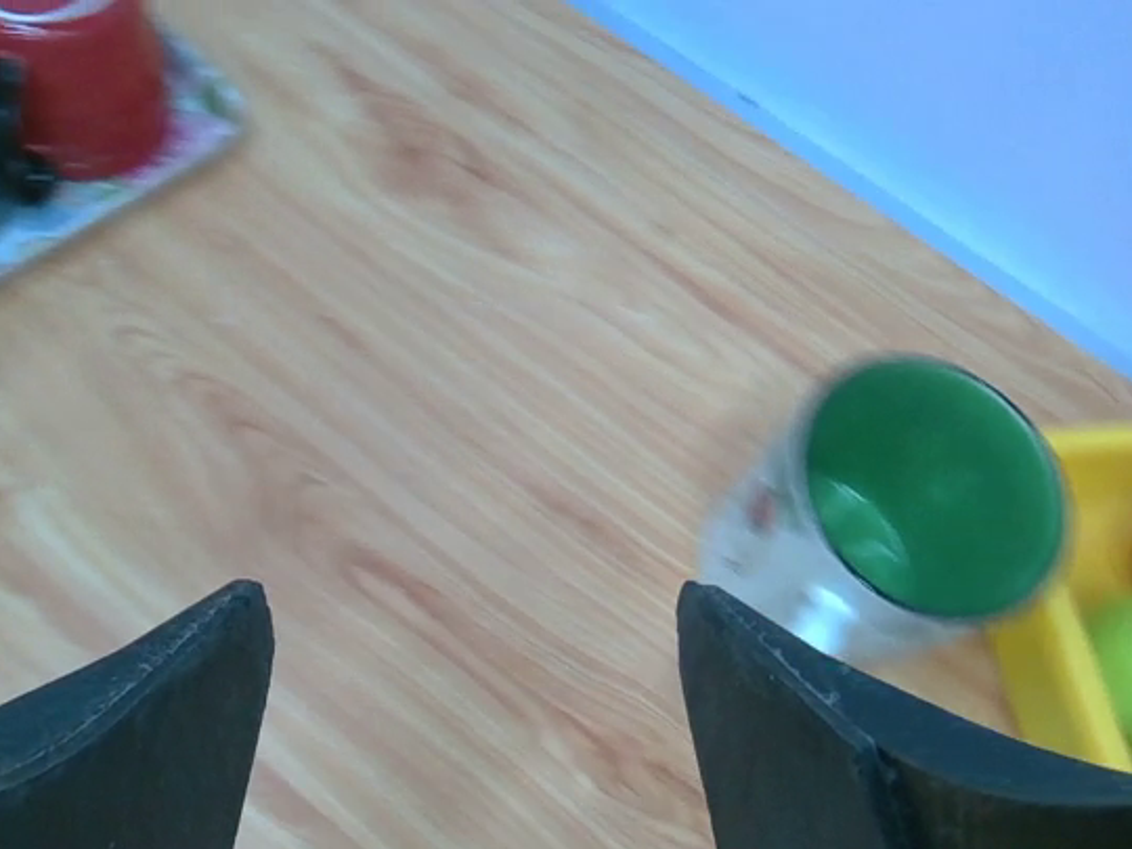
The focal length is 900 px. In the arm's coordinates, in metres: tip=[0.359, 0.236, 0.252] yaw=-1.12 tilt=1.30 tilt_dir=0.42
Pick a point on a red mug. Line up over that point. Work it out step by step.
Red mug: at (80, 42)
Going straight down, the gripper lands at: (397, 779)
Error right in the picture ≈ -0.151 m
Error up in the picture ≈ 0.291 m
Picture right, in the arm's axes = (cos(yaw), sin(yaw)) = (cos(-1.12), sin(-1.12)) = (0.436, -0.900)
Picture up, in the arm's axes = (-sin(yaw), cos(yaw)) = (0.900, 0.436)
Move = error right * picture right + error up * picture up = -0.151 * (0.436, -0.900) + 0.291 * (0.900, 0.436) = (0.196, 0.263) m
New position = tip + move = (0.359, 0.236) + (0.196, 0.263) = (0.555, 0.499) m
Distance to move = sqrt(0.196^2 + 0.263^2) = 0.328 m
Lined up before the move (within 0.02 m)? 0.328 >= 0.02, so no
